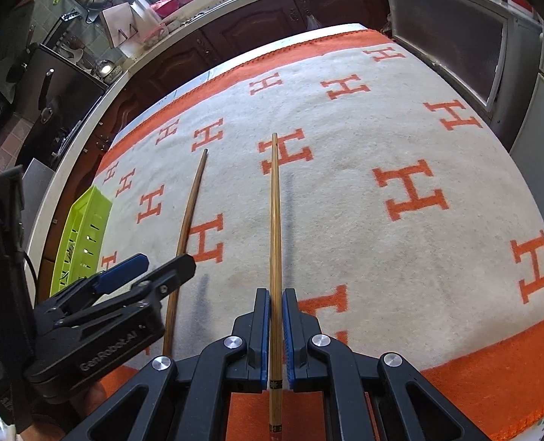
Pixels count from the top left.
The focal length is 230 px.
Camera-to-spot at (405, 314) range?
11.1 centimetres

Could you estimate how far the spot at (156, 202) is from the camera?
25.4 centimetres

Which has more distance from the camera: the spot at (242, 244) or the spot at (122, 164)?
the spot at (122, 164)

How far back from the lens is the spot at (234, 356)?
7.1 centimetres

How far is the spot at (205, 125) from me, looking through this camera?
28.6 centimetres

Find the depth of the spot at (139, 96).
77.0 centimetres

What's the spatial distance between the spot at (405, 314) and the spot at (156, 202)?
27.2 centimetres

